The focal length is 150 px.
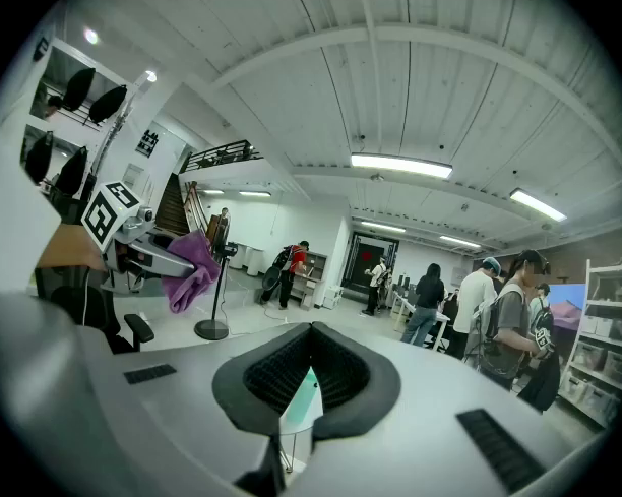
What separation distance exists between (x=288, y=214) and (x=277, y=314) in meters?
2.590

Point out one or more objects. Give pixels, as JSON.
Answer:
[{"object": "teal container", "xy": [304, 395]}]

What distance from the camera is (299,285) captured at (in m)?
3.577

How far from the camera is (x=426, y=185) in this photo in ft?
6.506

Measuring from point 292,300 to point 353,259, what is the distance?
2549 millimetres

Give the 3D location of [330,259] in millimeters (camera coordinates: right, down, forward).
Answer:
(473, 266, 3638)

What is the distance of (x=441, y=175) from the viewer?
53.62 inches

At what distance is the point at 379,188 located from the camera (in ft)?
9.388

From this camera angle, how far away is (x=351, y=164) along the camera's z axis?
2.391m

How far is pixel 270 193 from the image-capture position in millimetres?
4393

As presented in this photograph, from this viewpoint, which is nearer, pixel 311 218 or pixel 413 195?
pixel 413 195

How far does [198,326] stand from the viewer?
154.1cm

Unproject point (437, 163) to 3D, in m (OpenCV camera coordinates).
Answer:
(1.375, -0.929, 1.255)

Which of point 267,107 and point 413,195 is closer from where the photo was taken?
point 267,107

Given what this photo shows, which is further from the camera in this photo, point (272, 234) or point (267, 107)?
point (272, 234)

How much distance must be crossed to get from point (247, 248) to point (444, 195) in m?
4.812

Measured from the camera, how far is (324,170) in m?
2.658

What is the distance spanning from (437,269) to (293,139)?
300.8cm
